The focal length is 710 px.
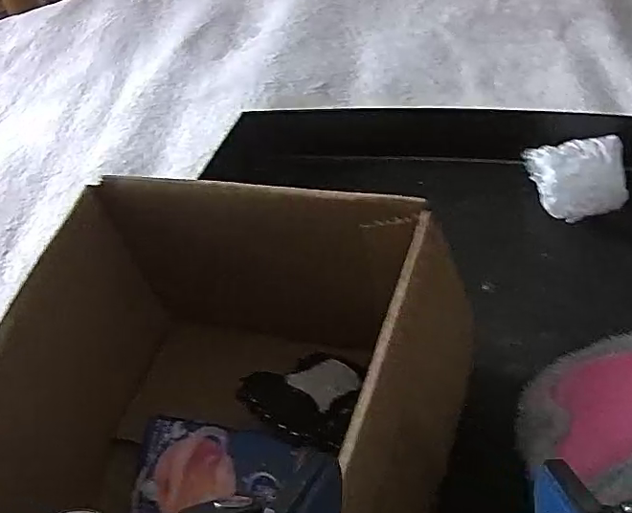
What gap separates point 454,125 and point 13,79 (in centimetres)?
49.0

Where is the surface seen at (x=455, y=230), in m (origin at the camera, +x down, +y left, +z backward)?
(-0.013, -0.067, -0.342)

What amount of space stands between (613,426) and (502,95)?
0.906 ft

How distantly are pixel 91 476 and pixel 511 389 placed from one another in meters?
0.18

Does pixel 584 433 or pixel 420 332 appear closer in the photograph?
pixel 584 433

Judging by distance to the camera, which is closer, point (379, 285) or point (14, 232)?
point (379, 285)

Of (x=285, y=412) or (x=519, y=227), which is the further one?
(x=519, y=227)

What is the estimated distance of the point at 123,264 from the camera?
31.0cm

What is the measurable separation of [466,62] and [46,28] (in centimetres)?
48.4

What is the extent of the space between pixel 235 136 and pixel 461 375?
0.701ft

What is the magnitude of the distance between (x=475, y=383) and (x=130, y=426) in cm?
15.4

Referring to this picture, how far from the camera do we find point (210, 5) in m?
0.62

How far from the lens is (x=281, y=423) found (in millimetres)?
265

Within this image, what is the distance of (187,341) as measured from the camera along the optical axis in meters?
0.34

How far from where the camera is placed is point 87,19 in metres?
0.69

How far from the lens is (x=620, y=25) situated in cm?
43.7

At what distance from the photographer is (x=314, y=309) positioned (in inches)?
11.62

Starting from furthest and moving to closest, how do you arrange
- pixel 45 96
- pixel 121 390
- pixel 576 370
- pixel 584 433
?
pixel 45 96 > pixel 121 390 > pixel 576 370 > pixel 584 433

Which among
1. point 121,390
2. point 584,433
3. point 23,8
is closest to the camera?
point 584,433

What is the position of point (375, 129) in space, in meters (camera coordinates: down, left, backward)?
(-0.069, -0.031, -0.382)

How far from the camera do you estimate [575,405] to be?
203 mm

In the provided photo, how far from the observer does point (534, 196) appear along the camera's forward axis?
34.1 cm

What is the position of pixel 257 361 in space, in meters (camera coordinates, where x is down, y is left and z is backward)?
(0.046, 0.027, -0.315)
